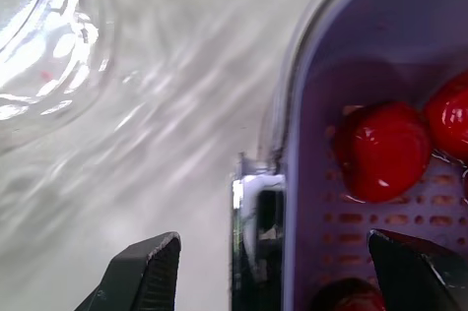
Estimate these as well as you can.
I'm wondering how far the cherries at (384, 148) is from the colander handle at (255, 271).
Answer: The colander handle at (255, 271) and the cherries at (384, 148) are 0.067 m apart.
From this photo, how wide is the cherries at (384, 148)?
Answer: The width of the cherries at (384, 148) is 0.029 m.
